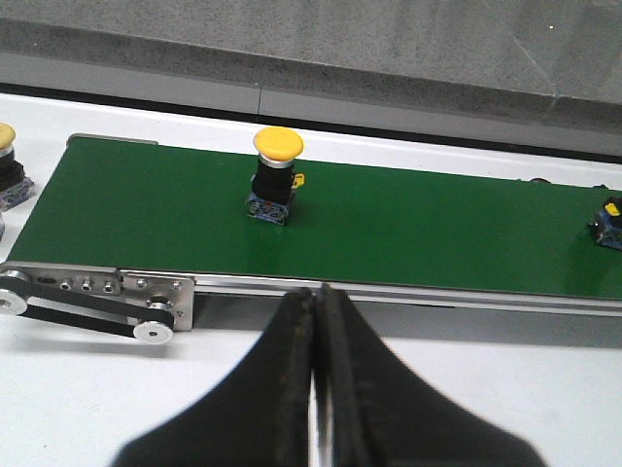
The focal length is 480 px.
Question: What depth would a depth sensor at the camera report for the surface at (224, 53)?
Answer: 0.552m

Question: What is the depth value of the surface at (114, 349)?
Answer: 0.368m

Question: Nearer to camera: the surface at (562, 208), or the surface at (332, 398)?
Answer: the surface at (332, 398)

Question: With the surface at (99, 445) as zero, what's the depth of the surface at (367, 59)?
Answer: 0.274m

